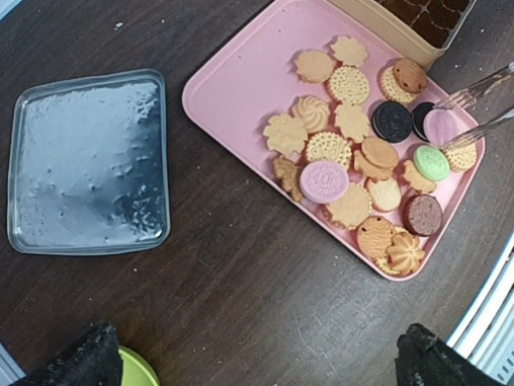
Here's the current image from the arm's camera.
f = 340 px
If the green cookie at (x=432, y=163) were nudged away from the picture's centre line, which way would it travel, right or left? Answer in JSON. -> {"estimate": "right"}
Taking horizontal pixel position as a number rising toward the right, does the pink cookie at (x=324, y=181) score lower than the dark red cookie at (x=423, y=212)? Answer in JSON. -> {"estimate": "yes"}
Turn this photo 90° to the right: does the pink cookie at (x=324, y=181) end up below or above the dark red cookie at (x=423, y=212)? Answer in JSON. -> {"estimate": "above"}
